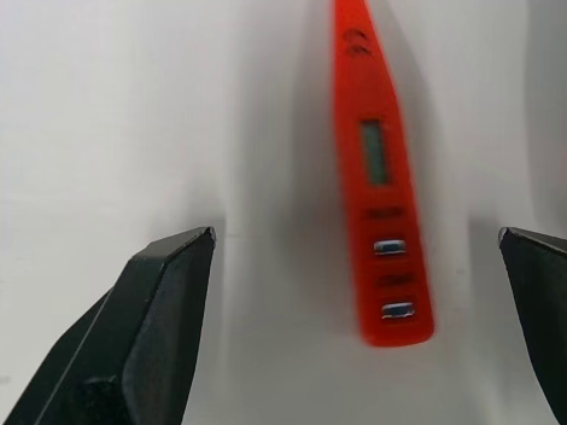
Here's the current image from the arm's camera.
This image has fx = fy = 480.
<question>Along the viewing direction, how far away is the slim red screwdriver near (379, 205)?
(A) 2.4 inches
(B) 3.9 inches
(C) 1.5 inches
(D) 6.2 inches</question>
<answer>B</answer>
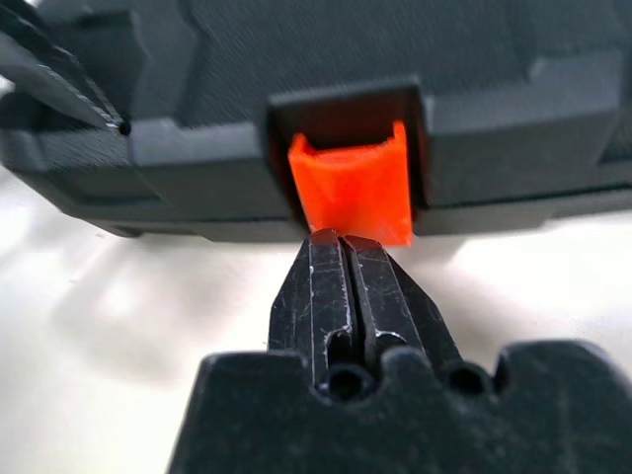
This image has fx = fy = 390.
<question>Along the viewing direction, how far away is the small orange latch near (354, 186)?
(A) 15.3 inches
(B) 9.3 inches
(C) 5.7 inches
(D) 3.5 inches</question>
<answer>D</answer>
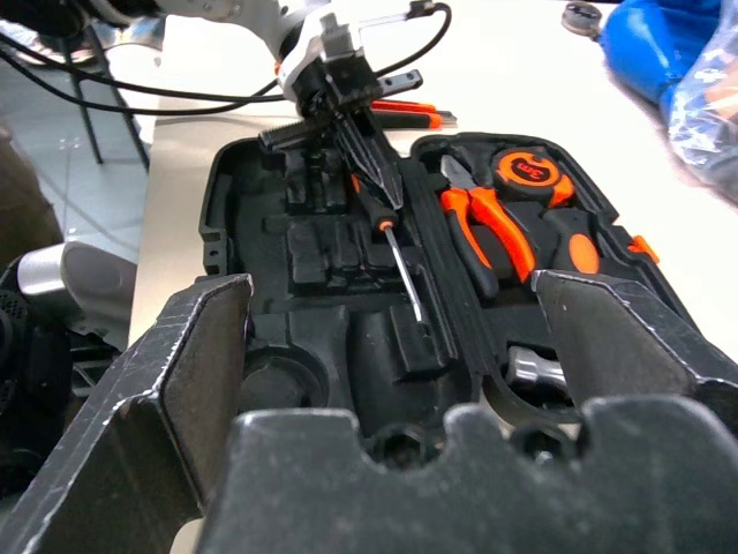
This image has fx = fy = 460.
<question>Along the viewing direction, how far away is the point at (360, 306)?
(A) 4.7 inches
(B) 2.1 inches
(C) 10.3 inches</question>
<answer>C</answer>
